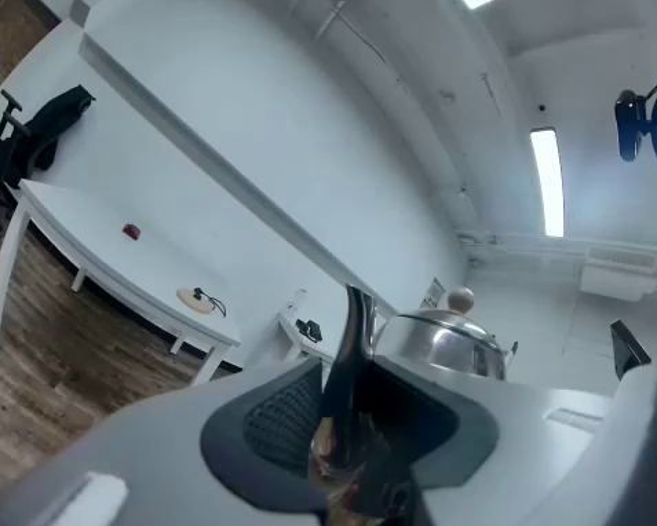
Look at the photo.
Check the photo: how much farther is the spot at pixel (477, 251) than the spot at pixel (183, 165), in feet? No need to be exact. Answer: 5 feet
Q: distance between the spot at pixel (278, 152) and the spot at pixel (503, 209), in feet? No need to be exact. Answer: 9 feet
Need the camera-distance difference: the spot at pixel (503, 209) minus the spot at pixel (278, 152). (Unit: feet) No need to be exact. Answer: 2 feet
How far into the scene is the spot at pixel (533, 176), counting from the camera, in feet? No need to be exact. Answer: 5 feet
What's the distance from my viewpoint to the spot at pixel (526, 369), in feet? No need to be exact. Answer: 6 feet
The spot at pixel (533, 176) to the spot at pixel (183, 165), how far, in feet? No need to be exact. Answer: 11 feet
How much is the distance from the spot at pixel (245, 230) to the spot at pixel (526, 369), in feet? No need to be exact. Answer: 12 feet
